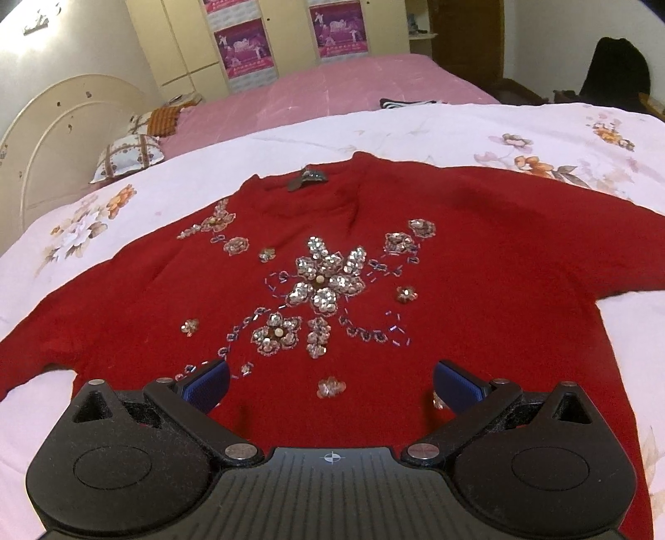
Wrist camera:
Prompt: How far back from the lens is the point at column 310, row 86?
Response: 123.6 centimeters

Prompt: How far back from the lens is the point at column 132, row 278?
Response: 27.0 centimeters

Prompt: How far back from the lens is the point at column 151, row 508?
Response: 3.9 centimeters

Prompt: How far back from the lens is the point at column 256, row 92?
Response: 157.4 centimeters

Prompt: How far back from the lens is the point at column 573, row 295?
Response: 17.5 centimeters

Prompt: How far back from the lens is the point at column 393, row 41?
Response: 181.1 centimeters

